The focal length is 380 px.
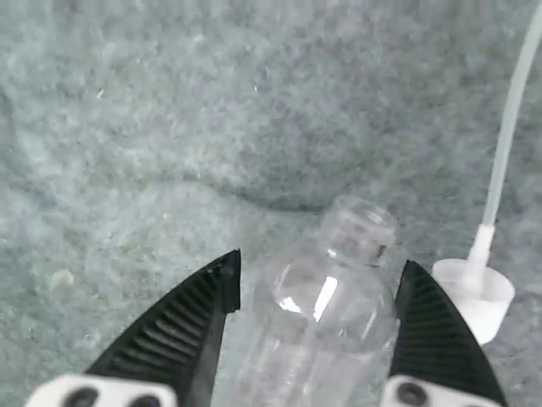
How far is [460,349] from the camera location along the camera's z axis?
0.289 ft

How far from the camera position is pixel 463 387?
78 mm

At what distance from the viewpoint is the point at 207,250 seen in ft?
0.485

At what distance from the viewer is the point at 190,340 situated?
9.4cm

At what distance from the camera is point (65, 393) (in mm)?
71

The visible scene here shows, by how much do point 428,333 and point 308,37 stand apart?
0.292 feet

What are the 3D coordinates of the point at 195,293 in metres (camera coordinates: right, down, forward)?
(-0.020, 0.026, 0.109)

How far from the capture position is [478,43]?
11.1cm

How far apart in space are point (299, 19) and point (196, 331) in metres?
0.093

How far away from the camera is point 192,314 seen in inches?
4.03

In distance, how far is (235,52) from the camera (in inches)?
4.77

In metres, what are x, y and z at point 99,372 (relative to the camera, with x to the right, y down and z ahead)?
(-0.036, 0.037, 0.082)

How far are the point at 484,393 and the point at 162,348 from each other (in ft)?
0.228

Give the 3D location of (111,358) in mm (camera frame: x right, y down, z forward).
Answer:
(-35, 35, 86)

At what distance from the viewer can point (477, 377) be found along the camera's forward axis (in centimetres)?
8.0

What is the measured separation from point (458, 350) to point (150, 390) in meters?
0.067

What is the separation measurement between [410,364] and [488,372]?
0.051ft
